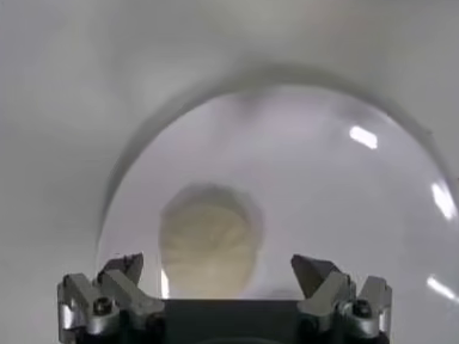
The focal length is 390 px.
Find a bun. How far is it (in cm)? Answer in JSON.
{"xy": [210, 239], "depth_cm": 33.9}
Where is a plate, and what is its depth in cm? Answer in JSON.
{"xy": [353, 212], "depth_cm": 34.9}
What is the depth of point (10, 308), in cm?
33.8
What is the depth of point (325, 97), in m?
0.337
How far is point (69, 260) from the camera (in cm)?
34.1
